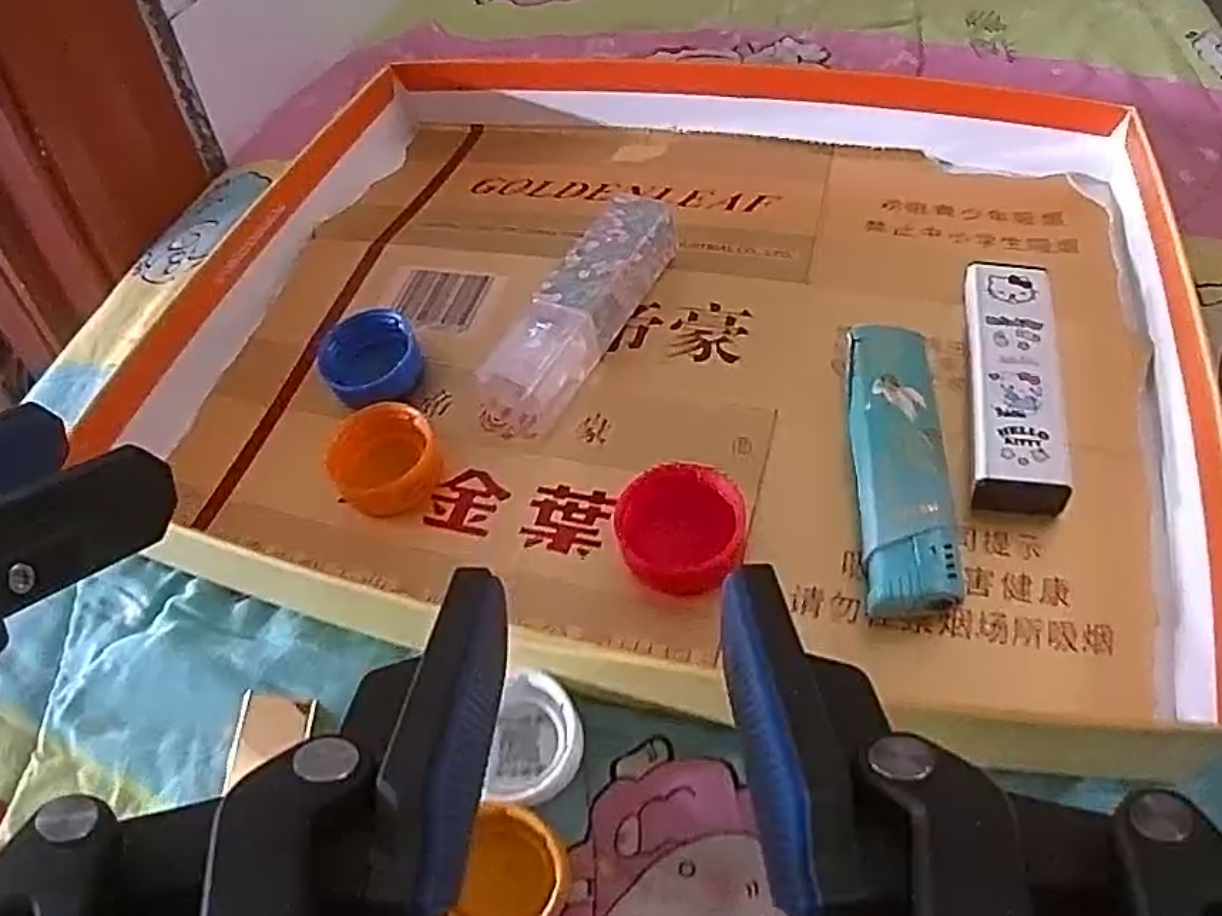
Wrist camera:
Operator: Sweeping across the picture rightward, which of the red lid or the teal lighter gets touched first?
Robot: the red lid
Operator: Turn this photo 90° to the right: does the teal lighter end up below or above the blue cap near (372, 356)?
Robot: below
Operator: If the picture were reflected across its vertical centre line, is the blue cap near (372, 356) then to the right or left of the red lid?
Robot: right
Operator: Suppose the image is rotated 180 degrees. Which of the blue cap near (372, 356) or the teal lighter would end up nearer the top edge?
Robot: the teal lighter
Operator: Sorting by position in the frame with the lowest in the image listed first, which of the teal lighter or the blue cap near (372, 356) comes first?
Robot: the teal lighter
